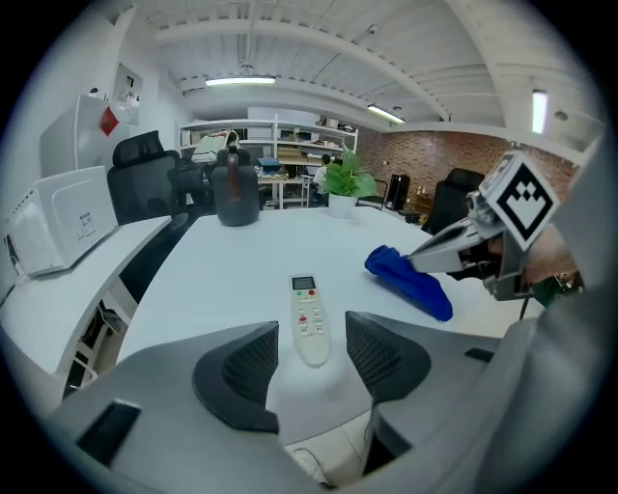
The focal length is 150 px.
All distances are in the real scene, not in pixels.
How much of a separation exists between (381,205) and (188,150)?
3984 mm

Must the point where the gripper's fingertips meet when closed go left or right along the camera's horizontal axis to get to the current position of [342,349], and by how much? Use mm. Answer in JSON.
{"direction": "right", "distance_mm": 26}

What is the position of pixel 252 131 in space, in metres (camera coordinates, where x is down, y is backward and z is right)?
(-3.837, -3.984, -1.991)

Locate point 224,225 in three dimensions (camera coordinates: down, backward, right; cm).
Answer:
(-6.1, -40.3, -26.5)

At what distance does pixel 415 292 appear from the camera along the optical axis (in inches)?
6.94

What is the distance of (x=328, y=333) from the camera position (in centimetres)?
14.0

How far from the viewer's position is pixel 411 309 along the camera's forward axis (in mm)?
187

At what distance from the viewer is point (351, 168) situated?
1.261 ft

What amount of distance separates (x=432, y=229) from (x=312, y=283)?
1415 millimetres

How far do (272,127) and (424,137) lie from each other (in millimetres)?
3929

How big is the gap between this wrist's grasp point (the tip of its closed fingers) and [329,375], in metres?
0.076

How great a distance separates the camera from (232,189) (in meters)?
0.307

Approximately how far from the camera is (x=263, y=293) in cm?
20.4

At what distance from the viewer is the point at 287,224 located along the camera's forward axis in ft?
1.444

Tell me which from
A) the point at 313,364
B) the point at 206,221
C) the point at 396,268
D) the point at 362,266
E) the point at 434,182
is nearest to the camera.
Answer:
the point at 313,364

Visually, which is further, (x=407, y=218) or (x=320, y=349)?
(x=407, y=218)

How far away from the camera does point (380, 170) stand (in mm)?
4363

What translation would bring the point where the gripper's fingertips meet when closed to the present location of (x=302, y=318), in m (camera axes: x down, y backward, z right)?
(0.029, -0.043, -0.018)

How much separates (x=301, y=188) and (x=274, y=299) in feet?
11.809

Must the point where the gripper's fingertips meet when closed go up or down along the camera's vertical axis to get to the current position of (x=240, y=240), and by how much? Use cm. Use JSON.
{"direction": "up", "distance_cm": 6.4}

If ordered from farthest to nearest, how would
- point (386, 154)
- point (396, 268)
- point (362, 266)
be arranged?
point (386, 154), point (362, 266), point (396, 268)

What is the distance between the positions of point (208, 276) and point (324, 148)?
3548 millimetres

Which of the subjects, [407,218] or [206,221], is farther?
[407,218]

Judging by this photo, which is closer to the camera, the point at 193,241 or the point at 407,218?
the point at 193,241

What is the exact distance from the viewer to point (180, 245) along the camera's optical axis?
0.955ft

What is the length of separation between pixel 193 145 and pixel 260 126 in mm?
1400

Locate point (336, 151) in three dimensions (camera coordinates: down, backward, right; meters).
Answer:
(-2.460, -3.429, 0.654)
